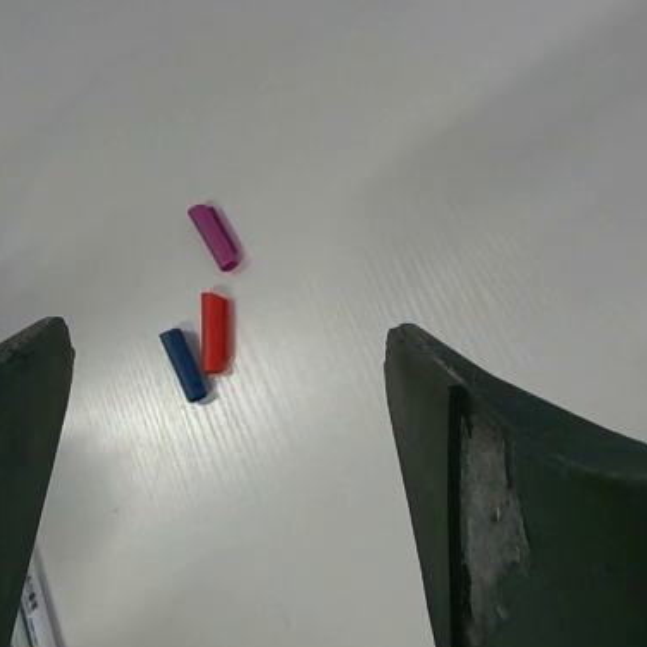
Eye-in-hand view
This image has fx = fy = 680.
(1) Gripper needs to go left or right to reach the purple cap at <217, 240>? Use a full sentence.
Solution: The lateral correction needed for the purple cap at <217, 240> is to the left.
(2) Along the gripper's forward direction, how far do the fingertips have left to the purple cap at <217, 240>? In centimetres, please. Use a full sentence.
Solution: Along the gripper's pointing direction, the purple cap at <217, 240> lies ahead of the fingertips by 15.5 cm.
